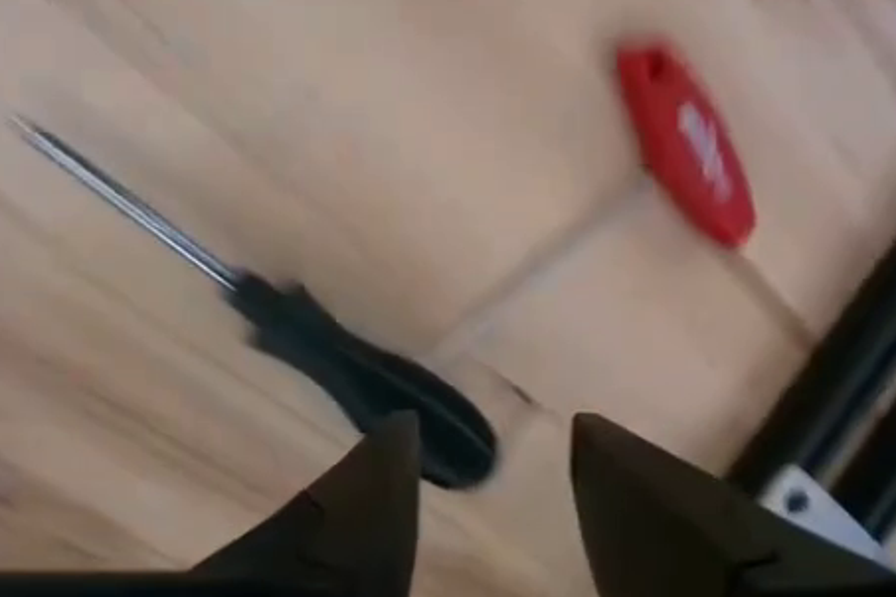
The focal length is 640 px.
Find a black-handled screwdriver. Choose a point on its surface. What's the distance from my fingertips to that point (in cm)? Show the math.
Where the fingertips would meet: pixel (501, 441), depth ≈ 10.9 cm
Black-handled screwdriver: pixel (368, 378), depth ≈ 17.2 cm
Ahead = object depth − fingertip depth = 17.2 − 10.9 = 6.3 cm
Right of the fingertips ≈ -2.9 cm
Down from the fingertips ≈ -0.6 cm
Distance = √(ahead² + right² + down²) = √(6.3² + (-2.9)² + (-0.6)²) = 7.0 cm
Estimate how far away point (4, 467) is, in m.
0.165
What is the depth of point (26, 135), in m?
0.152
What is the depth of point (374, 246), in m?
0.186
